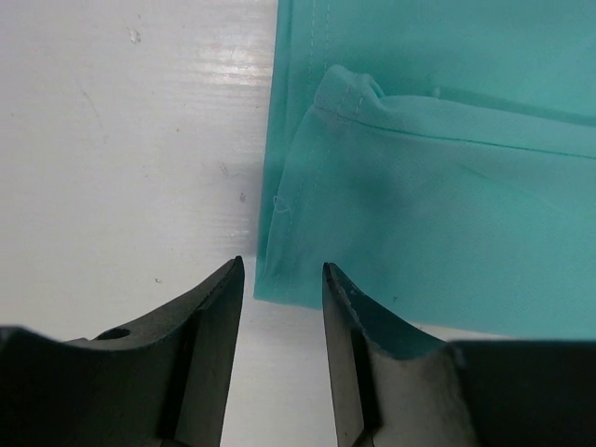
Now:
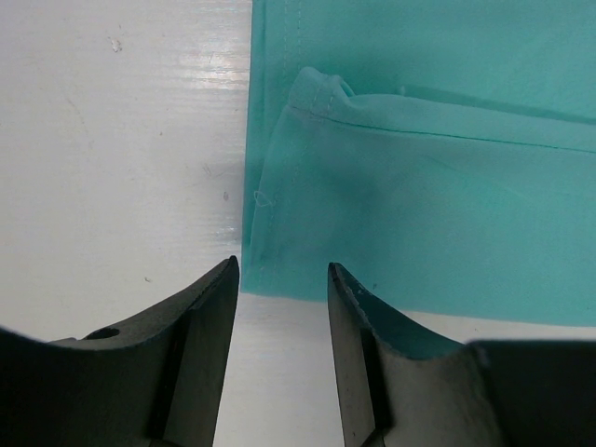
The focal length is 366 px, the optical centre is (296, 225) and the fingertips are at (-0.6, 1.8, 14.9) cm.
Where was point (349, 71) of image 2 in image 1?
[379, 69]
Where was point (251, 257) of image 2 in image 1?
[267, 263]
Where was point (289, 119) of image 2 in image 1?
[313, 121]
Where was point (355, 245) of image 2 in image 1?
[376, 255]
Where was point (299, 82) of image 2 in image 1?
[326, 81]
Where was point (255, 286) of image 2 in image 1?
[270, 293]
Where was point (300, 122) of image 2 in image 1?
[325, 124]
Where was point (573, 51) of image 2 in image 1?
out of view
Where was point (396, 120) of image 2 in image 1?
[428, 125]
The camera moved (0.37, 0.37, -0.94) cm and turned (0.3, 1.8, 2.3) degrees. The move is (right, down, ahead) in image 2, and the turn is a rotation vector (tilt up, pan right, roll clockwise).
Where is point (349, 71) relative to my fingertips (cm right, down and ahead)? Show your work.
In image 1: (379, 69)
Lens distortion: small
Without the rotation = (379, 69) rotated by (-0.3, -1.8, -2.3) degrees = (361, 69)
Disparity in x = 361 - 349 = 12 px
Pixels from centre = 361 - 296 = 65 px
Depth = (focal length × move right - pixels from centre × move ahead) / disparity = (366 × 0.37 - 65 × (-0.94)) / 12 = (135.42 - (-61.1)) / 12 = 196.52 / 12 = 16.4 cm
Right of the camera = (x - centre x) × depth / focal length = (349 - 296) × 16.4 / 366 = 2.4 cm
Down from the camera = (y - centre y) × depth / focal length = (71 - 225) × 16.4 / 366 = -6.9 cm
From the fingertips = (right, down, depth) - fingertips = (2.4, -6.9, 16.4) - (-0.6, 1.8, 14.9) = (3.0, -8.7, 1.5) cm
If I closed now, would that point be between the fingertips? no
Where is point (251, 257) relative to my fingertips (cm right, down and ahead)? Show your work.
In image 1: (267, 263)
Lens distortion: small
Without the rotation = (267, 263) rotated by (-0.3, -1.8, -2.3) degrees = (257, 266)
Disparity in y = 266 - 257 = 9 px, too small to triangulate
Depth by eye ≈ 19.0 cm
Right of the camera = (x - centre x) × depth / focal length = (251 - 296) × 19.0 / 366 = -2.3 cm
Down from the camera = (y - centre y) × depth / focal length = (257 - 225) × 19.0 / 366 = 1.7 cm
From the fingertips = (right, down, depth) - fingertips = (-2.3, 1.7, 19.0) - (-0.6, 1.8, 14.9) = (-1.7, -0.1, 4.1) cm
If I closed now, would that point be between the fingertips? no
